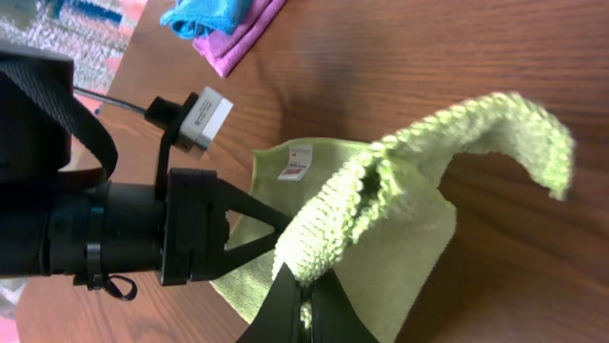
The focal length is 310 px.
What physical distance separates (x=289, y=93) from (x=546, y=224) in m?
0.23

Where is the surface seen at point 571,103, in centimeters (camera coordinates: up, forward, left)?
(3.6, 16.4, -14.5)

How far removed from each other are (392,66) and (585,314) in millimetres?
188

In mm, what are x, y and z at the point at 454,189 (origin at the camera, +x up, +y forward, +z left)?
(-12, 188, -93)

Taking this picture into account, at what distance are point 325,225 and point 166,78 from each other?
0.52m

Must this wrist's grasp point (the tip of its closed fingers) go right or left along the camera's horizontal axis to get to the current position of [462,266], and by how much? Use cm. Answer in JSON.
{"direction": "right", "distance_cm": 9.2}

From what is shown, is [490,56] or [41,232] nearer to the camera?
[41,232]

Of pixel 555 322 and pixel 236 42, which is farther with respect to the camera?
pixel 236 42

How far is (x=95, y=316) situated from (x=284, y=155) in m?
0.38

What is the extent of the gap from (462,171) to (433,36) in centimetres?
10.6

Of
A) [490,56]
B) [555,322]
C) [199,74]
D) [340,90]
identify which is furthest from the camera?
[199,74]

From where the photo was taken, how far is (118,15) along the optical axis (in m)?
0.93

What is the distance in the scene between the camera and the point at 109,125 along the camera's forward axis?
2.075 feet

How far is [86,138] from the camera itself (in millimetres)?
154

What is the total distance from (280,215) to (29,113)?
0.519 ft

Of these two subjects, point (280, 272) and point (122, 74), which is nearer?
point (280, 272)

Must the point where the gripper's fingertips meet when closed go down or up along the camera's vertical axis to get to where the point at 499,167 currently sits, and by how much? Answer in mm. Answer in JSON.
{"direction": "up", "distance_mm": 37}

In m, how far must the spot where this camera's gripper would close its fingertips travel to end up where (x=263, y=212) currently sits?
0.14

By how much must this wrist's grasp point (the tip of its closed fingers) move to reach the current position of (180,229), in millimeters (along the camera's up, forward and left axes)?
(1, 82, 69)

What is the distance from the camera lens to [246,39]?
0.37 meters

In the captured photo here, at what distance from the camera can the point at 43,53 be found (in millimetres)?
150

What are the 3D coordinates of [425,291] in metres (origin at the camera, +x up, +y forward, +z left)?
(-0.071, 0.181, -0.073)

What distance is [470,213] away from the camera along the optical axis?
0.18 m

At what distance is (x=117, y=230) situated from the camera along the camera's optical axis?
171 mm

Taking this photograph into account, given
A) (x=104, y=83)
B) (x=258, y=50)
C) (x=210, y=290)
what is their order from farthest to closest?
(x=104, y=83) > (x=258, y=50) > (x=210, y=290)

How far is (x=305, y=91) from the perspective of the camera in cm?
29.5

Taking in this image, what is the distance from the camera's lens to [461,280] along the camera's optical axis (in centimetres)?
17.2
